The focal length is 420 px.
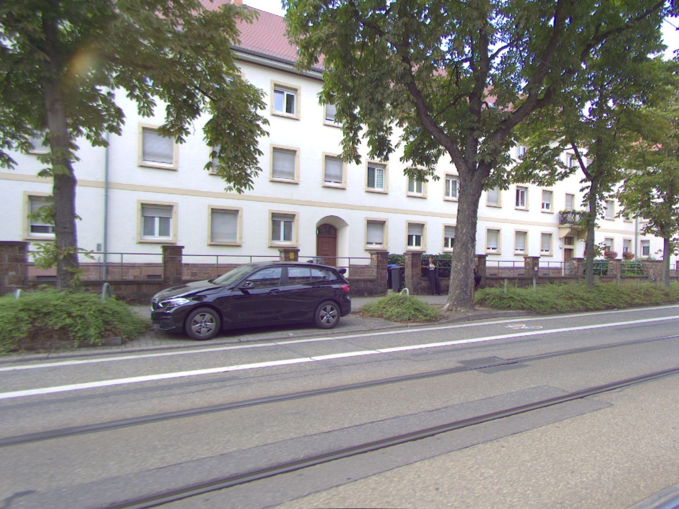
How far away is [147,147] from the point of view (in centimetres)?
1772

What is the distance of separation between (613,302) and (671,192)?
7.63 meters

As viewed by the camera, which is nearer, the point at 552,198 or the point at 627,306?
the point at 627,306

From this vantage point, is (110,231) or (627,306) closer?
(627,306)

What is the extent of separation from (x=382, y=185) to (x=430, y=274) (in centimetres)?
791

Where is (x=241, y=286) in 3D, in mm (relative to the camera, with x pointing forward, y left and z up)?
(8574, 1968, -618)

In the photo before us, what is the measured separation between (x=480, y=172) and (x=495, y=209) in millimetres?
16227

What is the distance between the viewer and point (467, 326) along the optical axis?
957 centimetres

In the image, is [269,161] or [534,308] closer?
[534,308]

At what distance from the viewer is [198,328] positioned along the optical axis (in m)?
8.11

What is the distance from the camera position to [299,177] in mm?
20643

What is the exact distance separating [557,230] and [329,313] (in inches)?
1035

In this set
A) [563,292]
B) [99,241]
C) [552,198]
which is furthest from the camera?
[552,198]

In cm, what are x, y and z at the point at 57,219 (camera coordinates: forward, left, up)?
(785, 510, 60)

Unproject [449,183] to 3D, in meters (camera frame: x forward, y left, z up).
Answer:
(25.50, -6.81, 4.24)

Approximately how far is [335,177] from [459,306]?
11.8 metres

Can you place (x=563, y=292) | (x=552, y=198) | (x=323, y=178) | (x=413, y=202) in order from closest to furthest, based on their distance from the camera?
(x=563, y=292) → (x=323, y=178) → (x=413, y=202) → (x=552, y=198)

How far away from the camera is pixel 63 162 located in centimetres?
782

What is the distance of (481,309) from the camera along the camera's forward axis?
11.5 metres

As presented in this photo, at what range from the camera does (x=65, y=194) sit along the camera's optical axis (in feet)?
26.0

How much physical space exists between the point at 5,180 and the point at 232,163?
10.4 metres

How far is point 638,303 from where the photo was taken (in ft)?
49.6

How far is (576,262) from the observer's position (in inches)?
845
